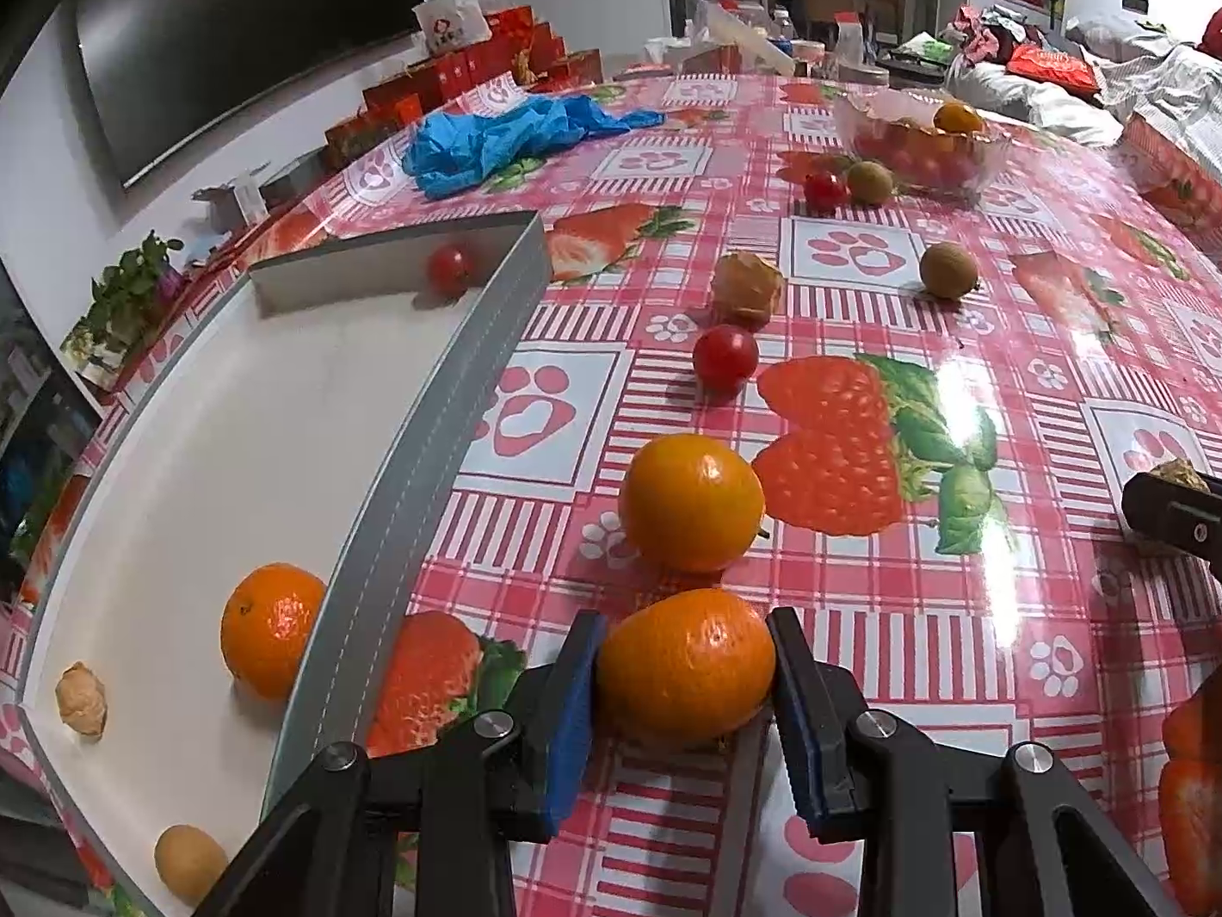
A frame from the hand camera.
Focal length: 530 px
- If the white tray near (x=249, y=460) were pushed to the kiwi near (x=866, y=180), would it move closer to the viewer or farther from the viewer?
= farther
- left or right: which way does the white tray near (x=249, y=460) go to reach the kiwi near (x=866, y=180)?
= right
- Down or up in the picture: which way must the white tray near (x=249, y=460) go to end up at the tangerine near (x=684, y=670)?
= down
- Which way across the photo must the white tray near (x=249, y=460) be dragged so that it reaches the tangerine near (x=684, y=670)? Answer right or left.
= right
